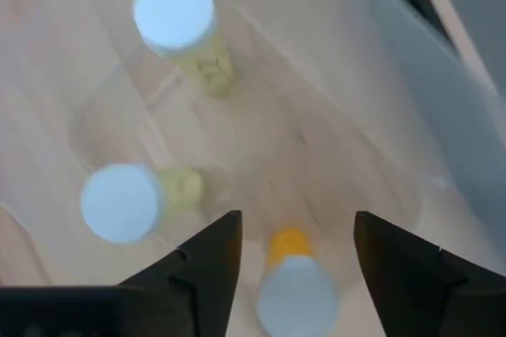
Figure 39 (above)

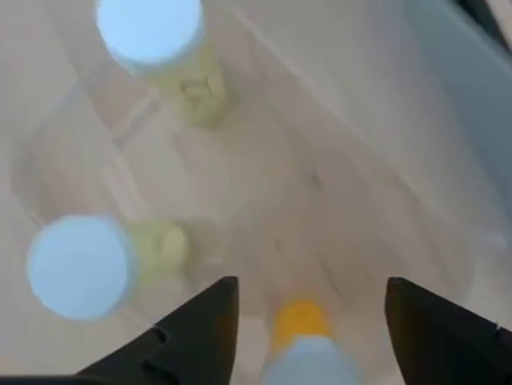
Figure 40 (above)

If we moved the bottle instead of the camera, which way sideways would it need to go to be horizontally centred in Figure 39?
Right.
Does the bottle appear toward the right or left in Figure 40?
Left.
